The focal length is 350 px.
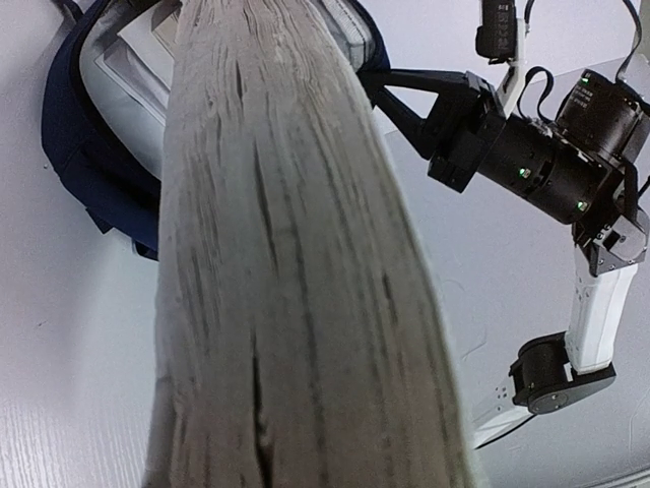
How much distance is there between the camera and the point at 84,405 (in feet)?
0.607

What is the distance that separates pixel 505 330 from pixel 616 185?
2.010ft

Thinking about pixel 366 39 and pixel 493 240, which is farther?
pixel 493 240

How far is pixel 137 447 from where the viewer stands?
8.13 inches

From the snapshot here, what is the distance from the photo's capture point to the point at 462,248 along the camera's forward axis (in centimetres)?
80.6

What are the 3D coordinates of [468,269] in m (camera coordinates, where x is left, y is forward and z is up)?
(-0.372, 0.788, -0.079)

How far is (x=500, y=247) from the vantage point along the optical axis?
0.760 metres

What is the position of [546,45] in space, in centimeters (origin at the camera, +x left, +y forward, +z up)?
(-56.5, 62.7, 47.0)

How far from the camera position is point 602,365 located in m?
0.302

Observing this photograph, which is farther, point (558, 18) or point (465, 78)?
point (558, 18)

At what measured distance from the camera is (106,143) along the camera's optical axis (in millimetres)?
191

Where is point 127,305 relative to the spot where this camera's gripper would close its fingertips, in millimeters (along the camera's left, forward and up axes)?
(152, 153, -3)

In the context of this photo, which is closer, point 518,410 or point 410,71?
point 410,71

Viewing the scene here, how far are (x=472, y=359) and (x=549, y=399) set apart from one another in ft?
1.343

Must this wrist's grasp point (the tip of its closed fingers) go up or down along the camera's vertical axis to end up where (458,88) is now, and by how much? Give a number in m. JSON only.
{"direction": "up", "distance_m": 0.154}

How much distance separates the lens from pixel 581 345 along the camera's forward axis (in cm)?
30.1

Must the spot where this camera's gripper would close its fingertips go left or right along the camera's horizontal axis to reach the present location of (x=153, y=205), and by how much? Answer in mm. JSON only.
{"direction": "left", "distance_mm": 115}

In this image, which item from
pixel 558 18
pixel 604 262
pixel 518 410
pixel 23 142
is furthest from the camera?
pixel 558 18

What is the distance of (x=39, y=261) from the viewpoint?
0.188 meters

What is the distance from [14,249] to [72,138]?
3.38 inches

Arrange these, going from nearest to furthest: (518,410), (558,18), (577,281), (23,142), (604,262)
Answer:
(23,142)
(604,262)
(577,281)
(518,410)
(558,18)

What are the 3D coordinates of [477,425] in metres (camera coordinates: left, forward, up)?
(-0.254, 0.448, -0.295)

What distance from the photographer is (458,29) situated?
60.4 cm

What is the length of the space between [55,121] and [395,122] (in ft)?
0.850

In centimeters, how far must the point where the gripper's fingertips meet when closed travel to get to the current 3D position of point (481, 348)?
77.3

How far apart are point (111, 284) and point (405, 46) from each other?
701 mm

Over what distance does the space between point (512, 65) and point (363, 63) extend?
0.346 feet
